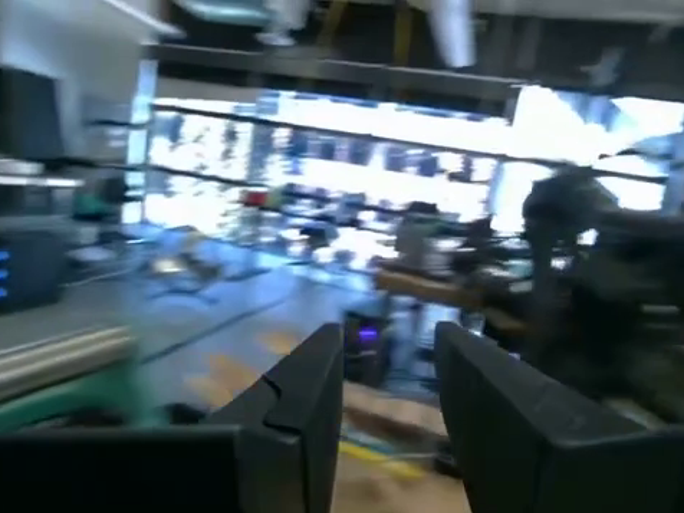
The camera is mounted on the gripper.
**Please tell me the depth of point 542,104 as seen from the camera. A rough figure will do.**
4.0 metres

**What's the distance from my viewpoint to point 447,69? A rough figure will do.**
4.2 metres

**Compute the depth of point 395,278 in camera coordinates. A rough figure will do.**
1.9 metres

**Distance between point 447,69 and point 519,102 please
A rough figure will do.**
0.7 metres

